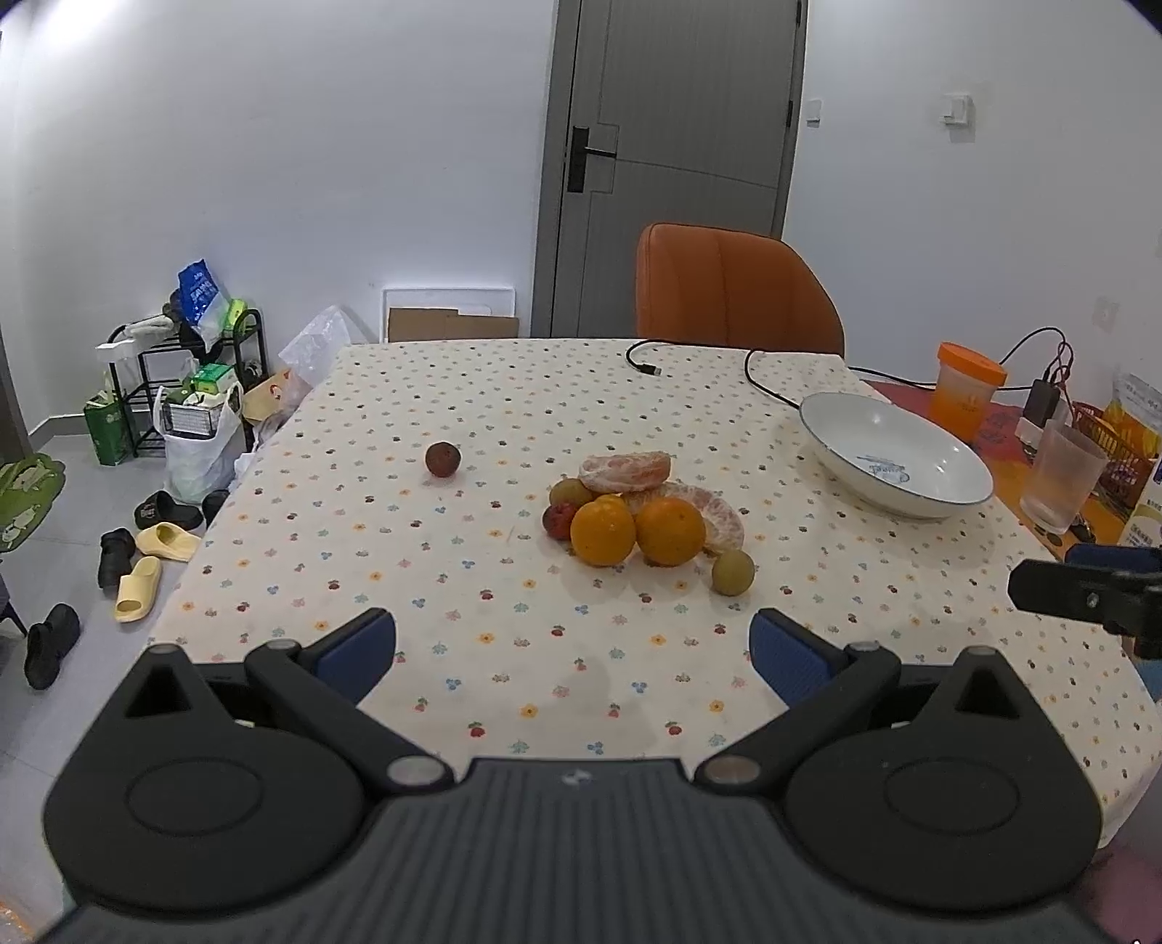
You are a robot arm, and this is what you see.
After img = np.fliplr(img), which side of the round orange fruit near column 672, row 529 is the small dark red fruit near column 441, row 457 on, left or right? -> right
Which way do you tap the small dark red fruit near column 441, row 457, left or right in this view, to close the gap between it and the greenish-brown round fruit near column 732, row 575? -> right
